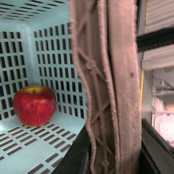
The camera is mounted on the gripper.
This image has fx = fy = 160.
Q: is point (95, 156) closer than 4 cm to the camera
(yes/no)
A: no
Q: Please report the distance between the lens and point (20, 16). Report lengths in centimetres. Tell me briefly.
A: The distance from the camera to point (20, 16) is 29.0 cm.
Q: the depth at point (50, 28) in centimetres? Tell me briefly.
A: Along the camera's viewing axis, point (50, 28) is 31.3 cm out.
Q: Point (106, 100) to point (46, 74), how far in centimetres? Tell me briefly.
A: The distance of point (106, 100) from point (46, 74) is about 29.3 cm.
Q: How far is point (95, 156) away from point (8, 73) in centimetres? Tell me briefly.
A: The estimated distance from point (8, 73) to point (95, 156) is 30.1 cm.
